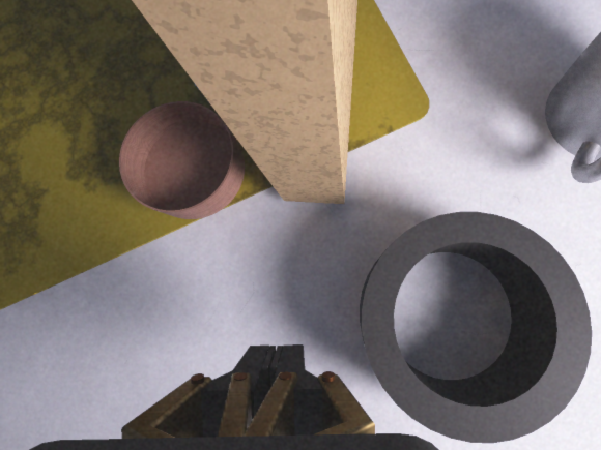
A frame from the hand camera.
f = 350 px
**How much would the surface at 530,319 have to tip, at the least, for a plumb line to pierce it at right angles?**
90°

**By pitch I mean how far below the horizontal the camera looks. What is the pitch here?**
77°

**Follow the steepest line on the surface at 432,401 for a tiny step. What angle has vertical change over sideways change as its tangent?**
0°

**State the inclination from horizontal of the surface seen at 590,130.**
86°

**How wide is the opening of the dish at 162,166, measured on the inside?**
3 inches

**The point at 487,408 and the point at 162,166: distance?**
9 inches

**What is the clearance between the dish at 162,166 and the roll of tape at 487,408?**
4 inches

